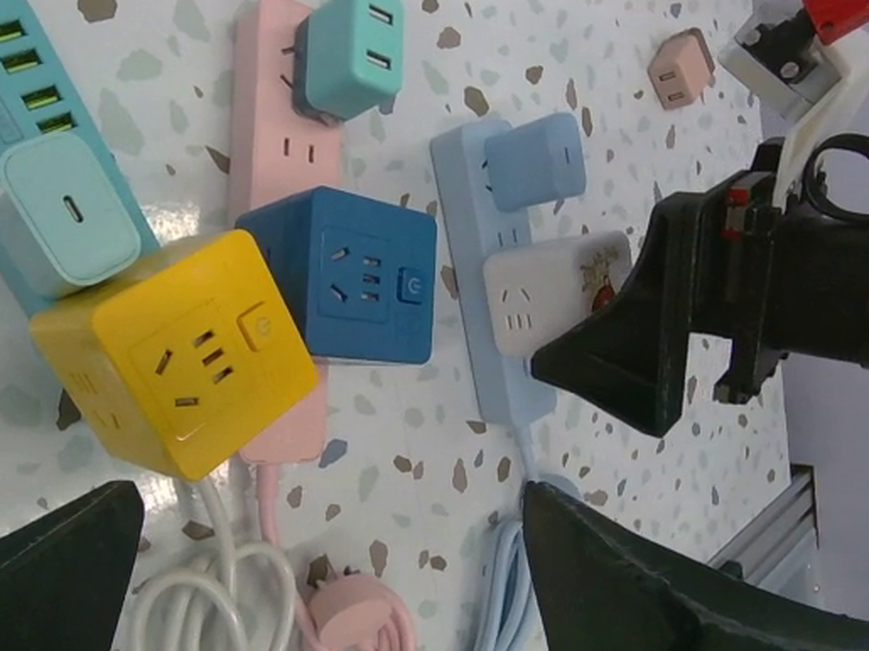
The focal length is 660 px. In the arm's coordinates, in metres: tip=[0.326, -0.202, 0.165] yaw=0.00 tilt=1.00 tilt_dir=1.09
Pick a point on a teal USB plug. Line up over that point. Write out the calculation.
Teal USB plug: pixel (348, 43)
Spot straight below the gripper: (214, 464)
Offset right in the image ≈ 0.062 m
Offset up in the image ≈ 0.155 m
Image right, in the arm's axes = (cos(yaw), sin(yaw)) = (cos(0.00), sin(0.00)) = (1.000, 0.000)
Image up, in the arm's axes = (-sin(yaw), cos(yaw)) = (0.000, 1.000)
Move = offset right × image right + offset up × image up = 0.062 × (1.000, 0.000) + 0.155 × (0.000, 1.000) = (0.062, 0.155) m
Target = tip + move = (0.326, -0.202) + (0.062, 0.155) = (0.388, -0.047) m
Length of the move = √(0.062² + 0.155²) = 0.167 m
Lined up already (within 0.02 m)? 0.167 ≥ 0.02, so no
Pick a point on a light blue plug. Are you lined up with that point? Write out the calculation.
Light blue plug: pixel (535, 159)
Spot straight below the gripper: (214, 464)
Offset right in the image ≈ 0.189 m
Offset up in the image ≈ 0.141 m
Image right, in the arm's axes = (cos(yaw), sin(yaw)) = (cos(0.00), sin(0.00)) = (1.000, 0.000)
Image up, in the arm's axes = (-sin(yaw), cos(yaw)) = (0.000, 1.000)
Move = offset right × image right + offset up × image up = 0.189 × (1.000, 0.000) + 0.141 × (0.000, 1.000) = (0.189, 0.141) m
Target = tip + move = (0.326, -0.202) + (0.189, 0.141) = (0.515, -0.061) m
Length of the move = √(0.189² + 0.141²) = 0.236 m
Lined up (within 0.02 m)? 0.236 ≥ 0.02, so no
